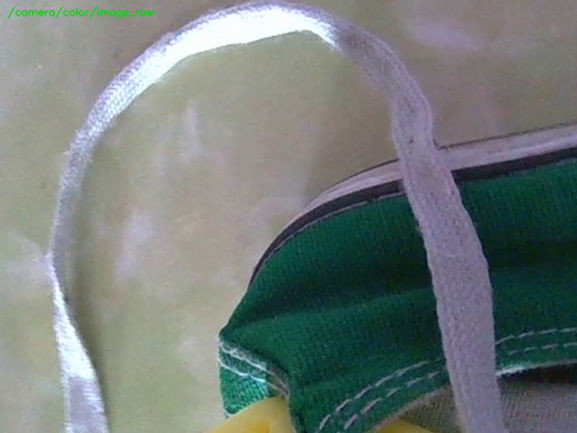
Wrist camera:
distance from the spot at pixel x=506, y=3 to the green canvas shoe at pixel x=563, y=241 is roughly 0.050 metres
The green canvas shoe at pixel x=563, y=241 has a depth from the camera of 0.092 metres.
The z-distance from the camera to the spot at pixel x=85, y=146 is 0.143 metres.
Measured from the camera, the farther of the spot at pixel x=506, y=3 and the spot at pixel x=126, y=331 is the spot at pixel x=126, y=331.
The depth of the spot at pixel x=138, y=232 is 0.143 metres.
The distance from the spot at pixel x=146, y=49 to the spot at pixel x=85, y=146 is 0.030 metres.
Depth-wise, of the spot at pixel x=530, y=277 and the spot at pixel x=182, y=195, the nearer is the spot at pixel x=530, y=277.
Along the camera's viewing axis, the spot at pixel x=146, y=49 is 0.134 metres out.
